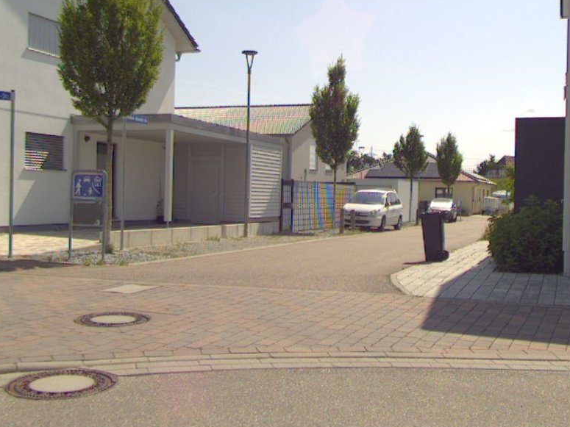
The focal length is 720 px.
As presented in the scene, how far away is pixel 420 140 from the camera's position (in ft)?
137

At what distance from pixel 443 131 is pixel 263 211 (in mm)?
33317

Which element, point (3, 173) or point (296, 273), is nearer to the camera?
point (296, 273)

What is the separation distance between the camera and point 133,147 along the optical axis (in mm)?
22672

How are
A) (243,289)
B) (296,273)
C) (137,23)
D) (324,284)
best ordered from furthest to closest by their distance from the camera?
(137,23), (296,273), (324,284), (243,289)

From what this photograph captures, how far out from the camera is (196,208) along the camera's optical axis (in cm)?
2411

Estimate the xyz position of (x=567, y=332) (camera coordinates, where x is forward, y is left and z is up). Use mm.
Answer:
(7032, -2734, -1105)

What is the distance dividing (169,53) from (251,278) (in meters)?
15.9

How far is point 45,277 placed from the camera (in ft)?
32.9

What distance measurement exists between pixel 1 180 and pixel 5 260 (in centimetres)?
615

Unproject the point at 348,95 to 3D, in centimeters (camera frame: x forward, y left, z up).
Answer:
(2799, -248, 444)

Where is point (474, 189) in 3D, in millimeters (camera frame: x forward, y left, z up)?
(71911, -18783, 2356)

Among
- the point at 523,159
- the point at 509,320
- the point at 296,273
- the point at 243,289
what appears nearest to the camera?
the point at 509,320

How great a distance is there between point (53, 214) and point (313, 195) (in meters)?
12.7

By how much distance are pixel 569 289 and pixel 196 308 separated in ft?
16.2

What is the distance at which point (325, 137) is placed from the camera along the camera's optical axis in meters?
27.7

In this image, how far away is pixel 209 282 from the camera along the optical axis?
9.88m

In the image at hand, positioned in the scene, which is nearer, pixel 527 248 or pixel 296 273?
pixel 296 273

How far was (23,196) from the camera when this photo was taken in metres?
18.3

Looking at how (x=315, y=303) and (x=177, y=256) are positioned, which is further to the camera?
(x=177, y=256)

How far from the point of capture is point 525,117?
49.0ft

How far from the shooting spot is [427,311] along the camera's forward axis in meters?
7.98

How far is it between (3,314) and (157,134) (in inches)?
599
